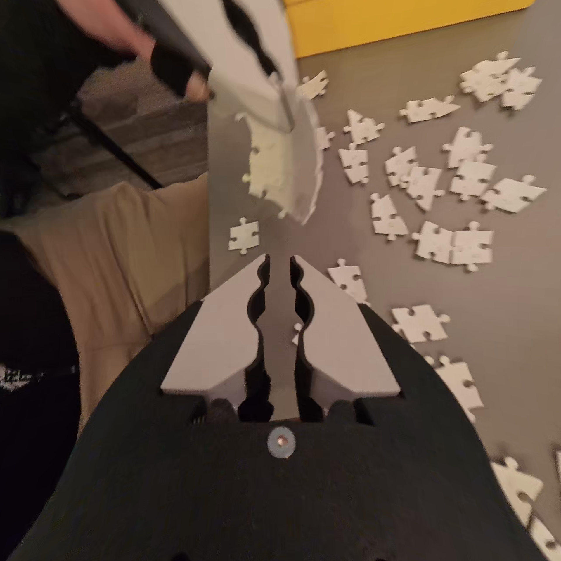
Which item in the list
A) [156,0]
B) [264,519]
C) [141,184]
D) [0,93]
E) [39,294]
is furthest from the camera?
[141,184]

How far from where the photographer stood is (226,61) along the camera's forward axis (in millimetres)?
131

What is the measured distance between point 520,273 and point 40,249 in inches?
18.80

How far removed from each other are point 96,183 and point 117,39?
4.937 feet

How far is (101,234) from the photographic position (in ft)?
0.970

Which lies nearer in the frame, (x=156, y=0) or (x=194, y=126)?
(x=156, y=0)

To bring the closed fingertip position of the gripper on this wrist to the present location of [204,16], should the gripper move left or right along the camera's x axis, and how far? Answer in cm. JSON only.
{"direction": "left", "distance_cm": 4.0}

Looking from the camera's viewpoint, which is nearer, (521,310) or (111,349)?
(521,310)

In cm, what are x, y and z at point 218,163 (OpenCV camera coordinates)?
(-7.0, -13.2, 26.6)

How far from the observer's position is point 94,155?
1.351m

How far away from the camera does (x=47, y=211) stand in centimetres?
31.5

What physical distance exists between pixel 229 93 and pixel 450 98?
0.213 m

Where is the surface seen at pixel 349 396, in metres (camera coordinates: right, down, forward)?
(0.019, 0.031, 0.063)

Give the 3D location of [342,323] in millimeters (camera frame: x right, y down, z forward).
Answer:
(22, 16, 85)

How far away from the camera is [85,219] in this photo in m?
0.301

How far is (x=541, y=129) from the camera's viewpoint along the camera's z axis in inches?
7.87

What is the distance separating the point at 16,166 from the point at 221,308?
1.996m

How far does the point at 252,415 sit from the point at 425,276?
0.183 m

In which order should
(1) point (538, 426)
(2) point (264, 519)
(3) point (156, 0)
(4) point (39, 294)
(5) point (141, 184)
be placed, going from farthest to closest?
(5) point (141, 184)
(4) point (39, 294)
(1) point (538, 426)
(3) point (156, 0)
(2) point (264, 519)

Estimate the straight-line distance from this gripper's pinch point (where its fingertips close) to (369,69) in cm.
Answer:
25.3

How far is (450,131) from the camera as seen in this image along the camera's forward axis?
8.56 inches

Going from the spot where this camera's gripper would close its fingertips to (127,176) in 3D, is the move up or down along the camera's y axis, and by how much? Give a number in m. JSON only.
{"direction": "up", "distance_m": 0.543}

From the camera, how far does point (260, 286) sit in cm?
10.3

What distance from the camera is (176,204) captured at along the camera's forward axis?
1.098 ft

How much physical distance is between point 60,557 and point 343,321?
0.263 ft

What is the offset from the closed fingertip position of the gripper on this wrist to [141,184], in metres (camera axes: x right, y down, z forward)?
(-0.716, -0.479, 1.060)

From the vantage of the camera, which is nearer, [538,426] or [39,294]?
[538,426]
